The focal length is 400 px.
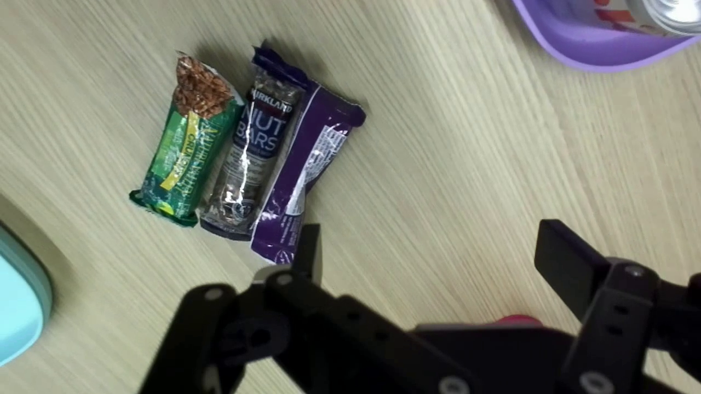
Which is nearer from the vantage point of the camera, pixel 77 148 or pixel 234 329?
pixel 234 329

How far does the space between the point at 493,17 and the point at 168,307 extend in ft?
1.185

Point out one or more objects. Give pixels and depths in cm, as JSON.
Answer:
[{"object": "green granola bar", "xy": [183, 158], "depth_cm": 28.2}, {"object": "purple bar", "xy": [310, 164], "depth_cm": 28.7}, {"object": "dark nut bar", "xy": [254, 147], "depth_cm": 28.2}]

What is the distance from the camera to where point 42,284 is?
1.156 ft

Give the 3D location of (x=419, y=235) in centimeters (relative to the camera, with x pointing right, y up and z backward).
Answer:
(5.4, -3.1, -32.9)

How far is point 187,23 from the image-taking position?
0.898 feet

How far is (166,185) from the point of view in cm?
29.1

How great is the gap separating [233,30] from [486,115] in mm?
186

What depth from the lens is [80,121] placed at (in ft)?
1.005

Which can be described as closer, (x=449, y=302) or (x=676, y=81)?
(x=676, y=81)

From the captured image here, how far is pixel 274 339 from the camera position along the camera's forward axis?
0.118m

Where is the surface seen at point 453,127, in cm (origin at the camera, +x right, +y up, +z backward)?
(7.3, 5.1, -29.2)

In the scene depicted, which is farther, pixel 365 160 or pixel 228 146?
pixel 365 160

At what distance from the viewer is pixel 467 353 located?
89 mm

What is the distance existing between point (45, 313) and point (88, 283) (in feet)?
0.137

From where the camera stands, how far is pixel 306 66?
0.281m

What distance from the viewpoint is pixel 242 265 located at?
0.351 m
